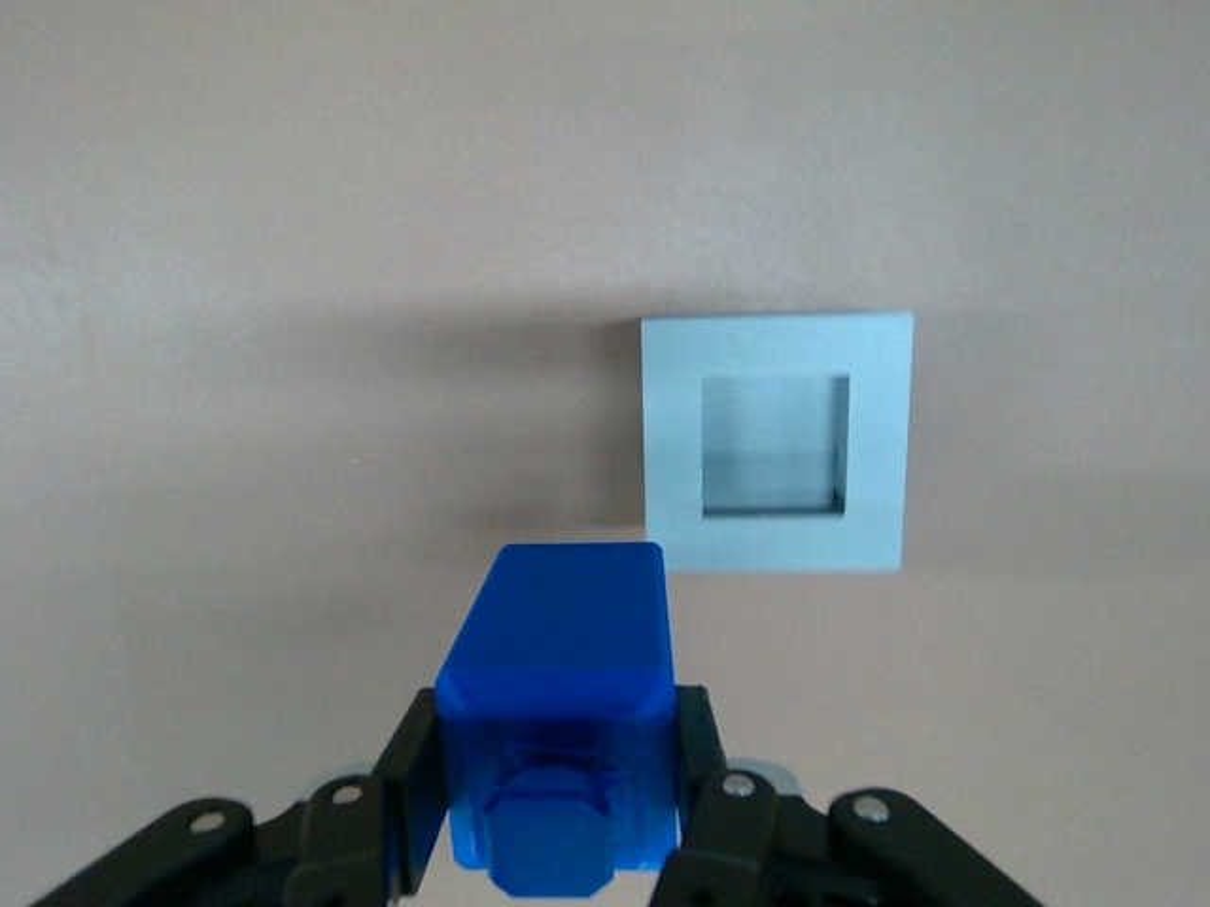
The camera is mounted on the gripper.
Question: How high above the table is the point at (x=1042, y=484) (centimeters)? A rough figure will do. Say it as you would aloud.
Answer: Zero centimetres.

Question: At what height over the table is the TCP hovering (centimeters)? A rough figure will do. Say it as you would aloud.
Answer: Nineteen centimetres.

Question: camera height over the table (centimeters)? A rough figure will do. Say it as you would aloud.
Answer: Thirty-three centimetres.

